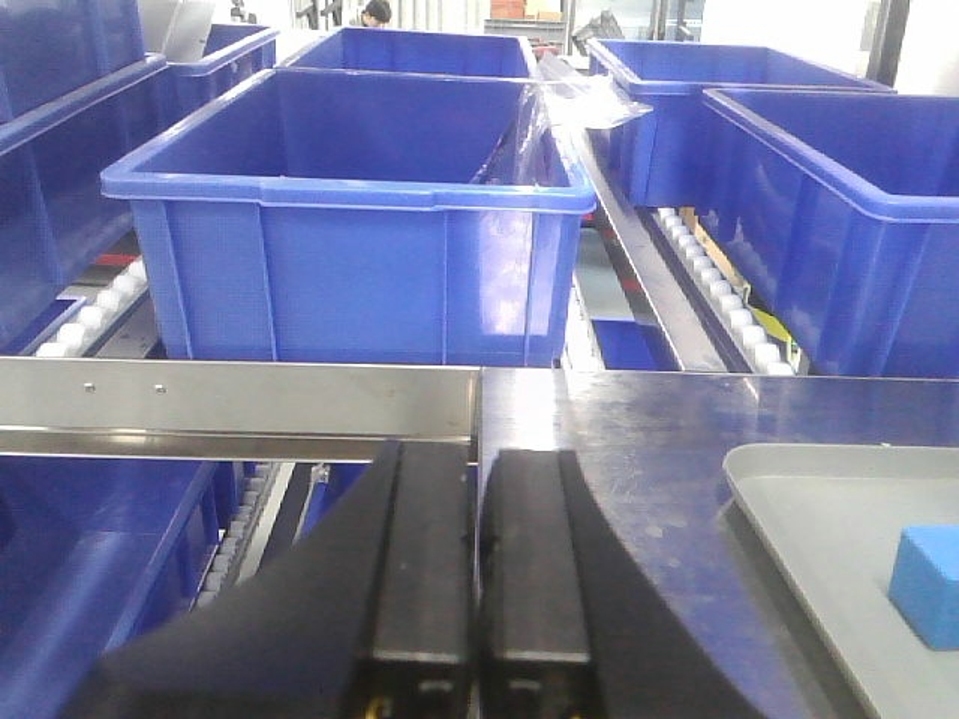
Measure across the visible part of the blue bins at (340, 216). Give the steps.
Real span ≈ 31.8 cm
Opposite edges: (134, 210), (579, 223)
Span in pixels = √((579 − 134)² + (223 − 210)²) = 445 px
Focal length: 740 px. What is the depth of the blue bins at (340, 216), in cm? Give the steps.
Depth = focal length × real span ÷ span in pixels = 740 × 31.8 ÷ 445 = 52.9 cm
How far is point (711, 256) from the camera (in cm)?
89.1
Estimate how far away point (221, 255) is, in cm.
54.5
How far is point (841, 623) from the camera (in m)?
0.308
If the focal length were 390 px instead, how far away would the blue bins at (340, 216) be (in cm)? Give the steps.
Depth = focal length × real span ÷ span in pixels = 390 × 31.8 ÷ 445 = 27.9 cm
